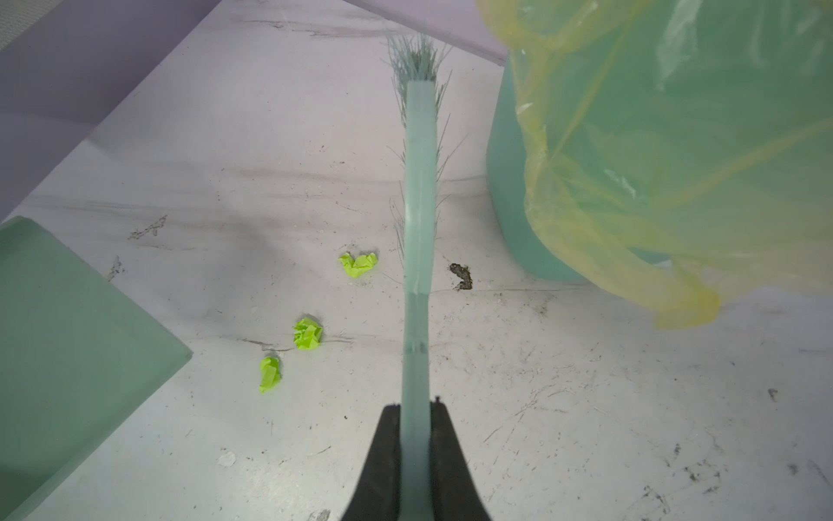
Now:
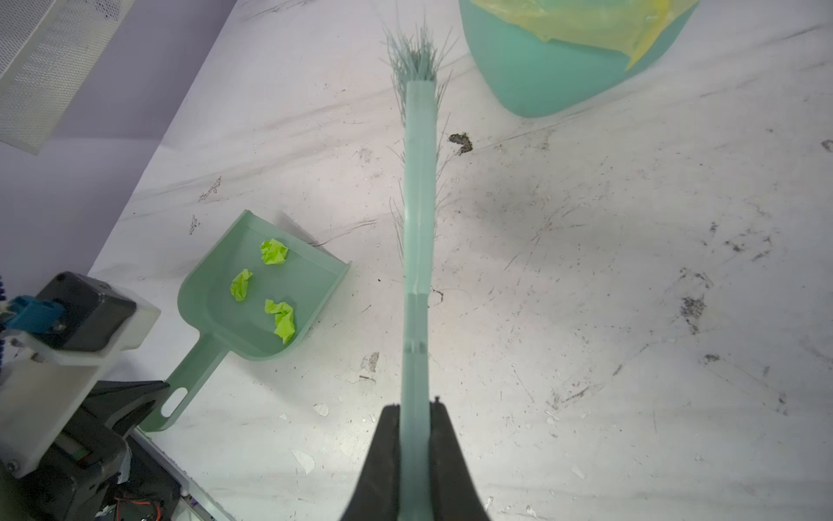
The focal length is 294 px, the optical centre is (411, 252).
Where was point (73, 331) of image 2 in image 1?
out of view
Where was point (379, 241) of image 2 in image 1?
[353, 367]
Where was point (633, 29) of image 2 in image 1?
[676, 311]
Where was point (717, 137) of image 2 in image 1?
[692, 356]
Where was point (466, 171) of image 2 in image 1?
[462, 312]
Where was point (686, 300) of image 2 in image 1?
[645, 520]
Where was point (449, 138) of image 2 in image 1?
[450, 267]
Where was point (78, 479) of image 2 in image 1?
moved
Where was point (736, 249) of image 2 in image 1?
[692, 477]
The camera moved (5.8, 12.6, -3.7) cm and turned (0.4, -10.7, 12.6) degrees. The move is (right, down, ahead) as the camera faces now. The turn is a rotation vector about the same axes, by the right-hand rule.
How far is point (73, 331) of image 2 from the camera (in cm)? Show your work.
Match in image 1: out of view, so can't triangulate
Depth by eye ~ 15.3 cm
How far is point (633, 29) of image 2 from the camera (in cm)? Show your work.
Match in image 1: (676, 311)
Lens distortion: small, but non-square pixels can throw off triangulation
Depth by eye ~ 18.3 cm
